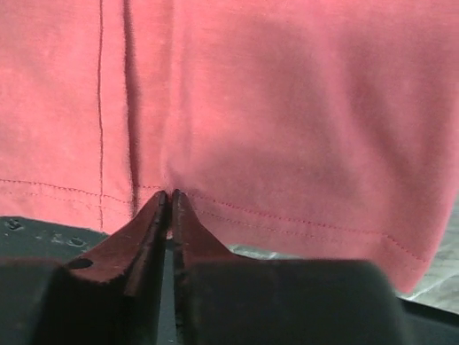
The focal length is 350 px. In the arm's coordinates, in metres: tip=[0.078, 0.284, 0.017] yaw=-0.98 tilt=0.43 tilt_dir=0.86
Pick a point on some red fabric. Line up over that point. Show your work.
Red fabric: pixel (278, 84)
Going straight down, the gripper lands at: (170, 201)
Gap right in the picture: about 0.040 m
Gap up in the picture: about 0.051 m
Picture right, in the arm's axes = (cos(yaw), sin(yaw)) = (cos(-0.98), sin(-0.98)) = (0.557, -0.830)
Picture up, in the arm's axes = (-sin(yaw), cos(yaw)) = (0.830, 0.557)
Move = gap right * picture right + gap up * picture up = 0.040 * (0.557, -0.830) + 0.051 * (0.830, 0.557) = (0.065, -0.005) m
New position = tip + move = (0.078, 0.284) + (0.065, -0.005) = (0.143, 0.279) m
Distance to move = sqrt(0.065^2 + (-0.005)^2) = 0.065 m
Lined up to begin with (within 0.02 m)? 0.065 >= 0.02, so no
